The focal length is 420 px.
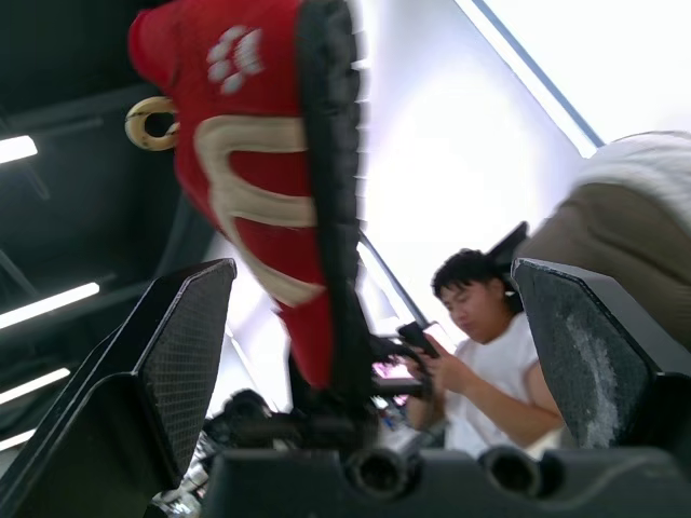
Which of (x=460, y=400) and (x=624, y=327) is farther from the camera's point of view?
(x=460, y=400)

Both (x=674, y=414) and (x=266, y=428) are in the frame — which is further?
(x=266, y=428)

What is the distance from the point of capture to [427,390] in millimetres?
253

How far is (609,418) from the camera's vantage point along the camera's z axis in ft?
0.221

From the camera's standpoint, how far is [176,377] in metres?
0.071

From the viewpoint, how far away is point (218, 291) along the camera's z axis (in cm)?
9.5

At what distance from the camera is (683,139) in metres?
0.233

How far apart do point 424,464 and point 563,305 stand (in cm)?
4.8

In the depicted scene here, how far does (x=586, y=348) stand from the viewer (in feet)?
0.242

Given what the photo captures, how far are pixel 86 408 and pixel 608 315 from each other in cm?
8.0

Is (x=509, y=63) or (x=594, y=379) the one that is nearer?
(x=594, y=379)

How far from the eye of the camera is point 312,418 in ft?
0.724

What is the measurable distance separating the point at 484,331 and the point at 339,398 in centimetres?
98.4

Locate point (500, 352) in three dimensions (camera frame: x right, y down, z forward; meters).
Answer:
(0.389, 0.241, 1.055)

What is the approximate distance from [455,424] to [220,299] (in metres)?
1.147

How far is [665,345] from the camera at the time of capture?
0.062 meters

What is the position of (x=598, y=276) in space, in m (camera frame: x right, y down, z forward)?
(0.048, 0.004, 0.079)

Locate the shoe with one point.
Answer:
(259, 162)
